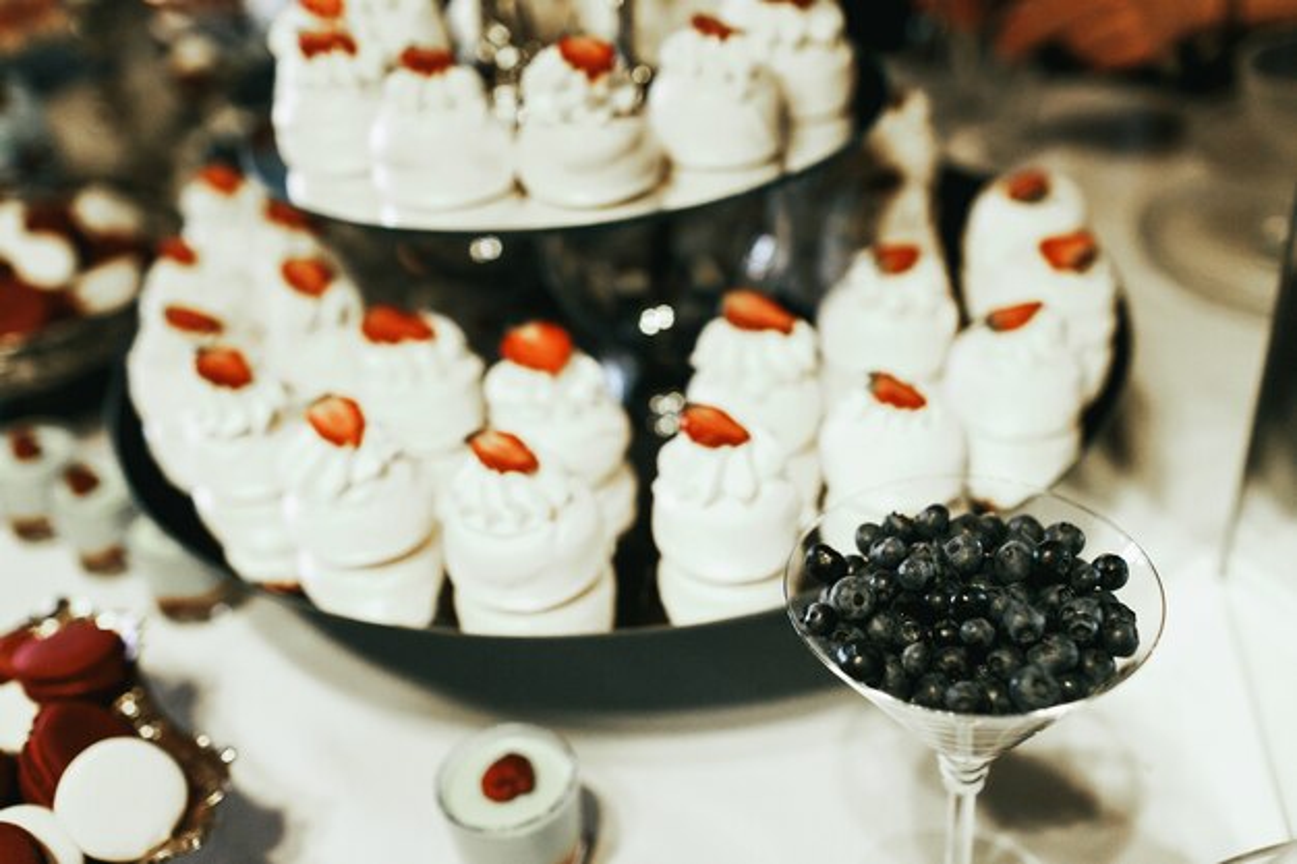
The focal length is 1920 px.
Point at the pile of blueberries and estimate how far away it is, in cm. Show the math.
Position in the image: (970, 612)
Edge pixels: (800, 612), (1136, 628)
Apparent span = √((1136 − 800)² + (628 − 612)²) = 336 px
Real span ≈ 9.8 cm
Distance = focal length × real span ÷ apparent span = 1920 × 9.8 ÷ 336 = 56.0 cm
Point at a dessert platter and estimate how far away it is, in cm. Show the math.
Position in the image: (589, 454)
Edge pixels: (133, 487), (1128, 363)
Apparent span = √((1128 − 133)² + (487 − 363)²) = 1003 px
Real span ≈ 38.7 cm
Distance = focal length × real span ÷ apparent span = 1920 × 38.7 ÷ 1003 = 74.1 cm
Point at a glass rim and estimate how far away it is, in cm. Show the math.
Position in the image: (978, 715)
Edge pixels: (784, 579), (1165, 624)
Apparent span = √((1165 − 784)² + (624 − 579)²) = 384 px
Real span ≈ 10.6 cm
Distance = focal length × real span ÷ apparent span = 1920 × 10.6 ÷ 384 = 53.0 cm
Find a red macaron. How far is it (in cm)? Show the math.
Position in the image: (73, 664)
Edge pixels: (13, 670), (125, 659)
Apparent span = √((125 − 13)² + (670 − 659)²) = 113 px
Real span ≈ 3.8 cm
Distance = focal length × real span ÷ apparent span = 1920 × 3.8 ÷ 113 = 64.6 cm
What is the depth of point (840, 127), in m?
0.786
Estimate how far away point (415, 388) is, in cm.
75.3
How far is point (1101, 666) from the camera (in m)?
0.538
